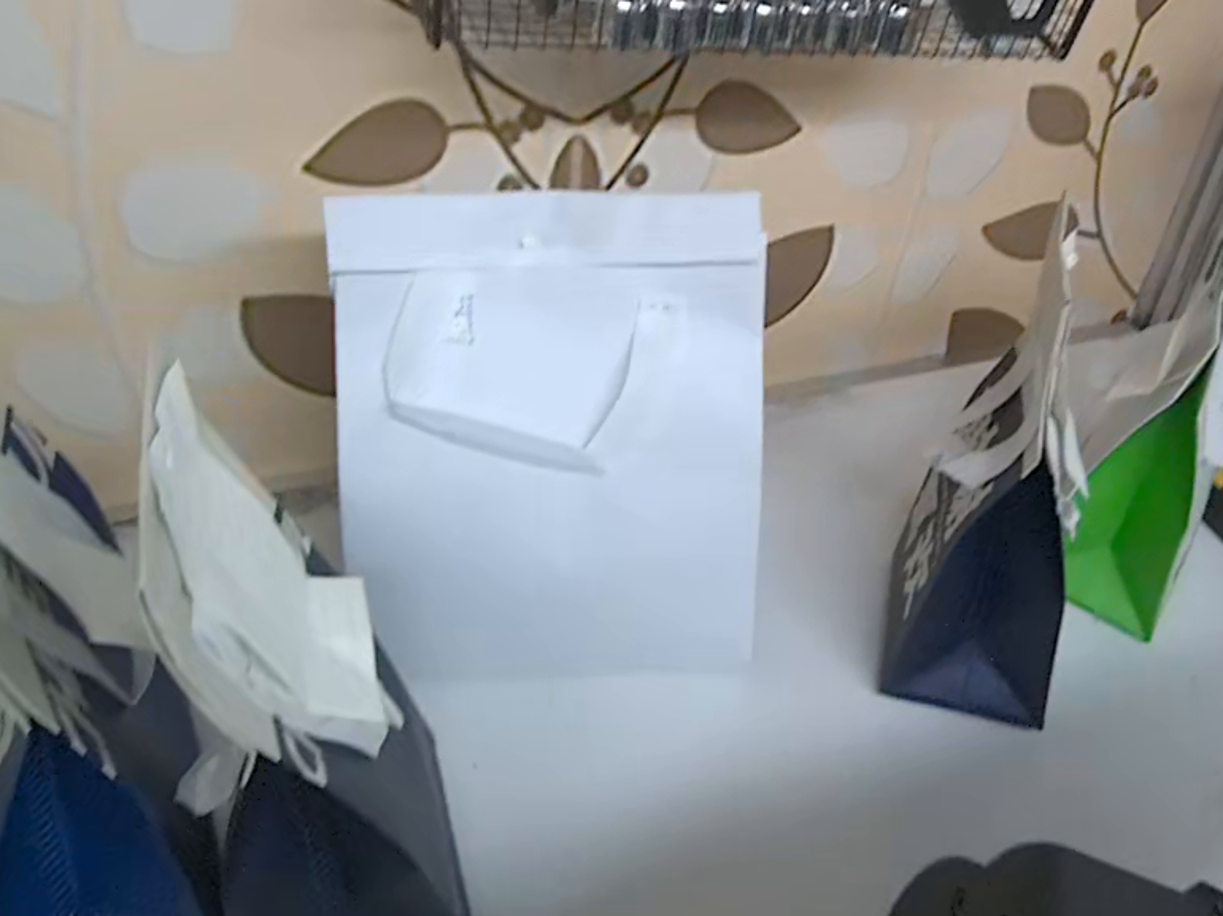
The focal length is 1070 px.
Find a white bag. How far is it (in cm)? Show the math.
Location: (542, 323)
Opposite edges: (544, 194), (554, 674)
Size in pixels = sqrt((554 - 544)^2 + (674 - 194)^2) = 480 px
Real size ≈ 25.3 cm
Distance from the camera = focal length * real size / size in pixels = 1070 * 25.3 / 480 = 56.4 cm
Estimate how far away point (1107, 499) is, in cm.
68.9
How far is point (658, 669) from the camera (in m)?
0.626
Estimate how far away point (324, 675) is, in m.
0.407
